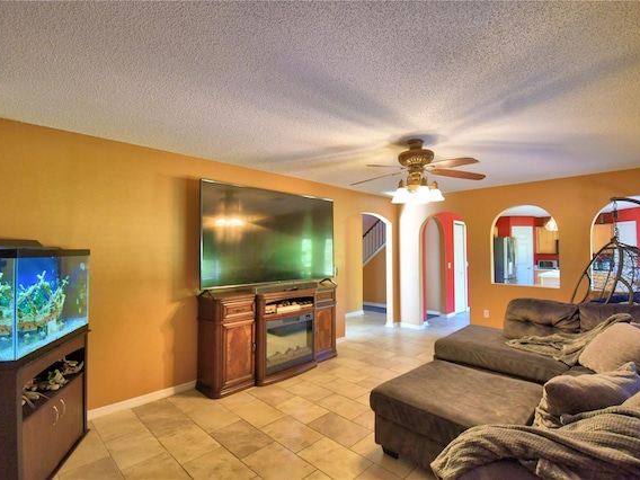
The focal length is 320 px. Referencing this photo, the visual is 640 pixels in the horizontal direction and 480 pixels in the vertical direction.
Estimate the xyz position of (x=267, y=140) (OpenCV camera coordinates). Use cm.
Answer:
(-48, -91, 296)

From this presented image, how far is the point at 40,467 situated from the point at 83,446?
47cm

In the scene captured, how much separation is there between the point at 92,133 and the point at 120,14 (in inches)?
71.2

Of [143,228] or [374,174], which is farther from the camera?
[374,174]

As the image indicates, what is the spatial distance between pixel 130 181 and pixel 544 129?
3695 millimetres

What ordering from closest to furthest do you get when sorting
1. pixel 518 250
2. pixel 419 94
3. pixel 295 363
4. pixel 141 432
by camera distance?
pixel 419 94
pixel 141 432
pixel 295 363
pixel 518 250

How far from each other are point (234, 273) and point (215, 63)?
7.39 ft

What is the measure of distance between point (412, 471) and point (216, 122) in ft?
9.40

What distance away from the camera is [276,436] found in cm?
252

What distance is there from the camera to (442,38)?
1519 millimetres

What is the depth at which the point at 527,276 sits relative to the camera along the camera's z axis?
334 inches

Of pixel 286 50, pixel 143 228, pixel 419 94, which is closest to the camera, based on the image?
pixel 286 50

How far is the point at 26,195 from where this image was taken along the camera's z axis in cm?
259

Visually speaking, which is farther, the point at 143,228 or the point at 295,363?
the point at 295,363

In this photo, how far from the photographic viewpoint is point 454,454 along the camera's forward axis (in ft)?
4.04

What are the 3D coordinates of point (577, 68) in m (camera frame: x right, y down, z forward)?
(1.42, -0.95, 1.73)

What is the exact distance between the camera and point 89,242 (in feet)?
9.39

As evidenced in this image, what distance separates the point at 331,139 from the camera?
9.51ft

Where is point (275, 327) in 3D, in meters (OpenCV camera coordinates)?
(-0.50, 1.00, 3.70)

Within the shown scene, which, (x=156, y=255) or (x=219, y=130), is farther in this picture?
(x=156, y=255)

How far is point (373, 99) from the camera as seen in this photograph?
7.03 ft

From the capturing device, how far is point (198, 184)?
3571 millimetres

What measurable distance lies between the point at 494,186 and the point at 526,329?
8.22 feet
